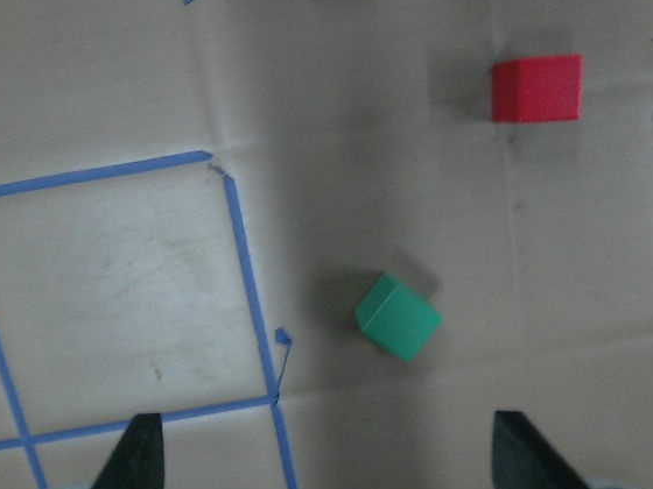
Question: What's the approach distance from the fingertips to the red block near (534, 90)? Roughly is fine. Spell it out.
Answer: Twenty-six centimetres.

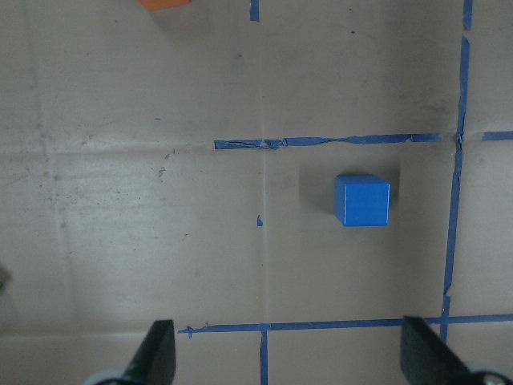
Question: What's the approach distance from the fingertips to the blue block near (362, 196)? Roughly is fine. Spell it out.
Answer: Twenty-five centimetres.

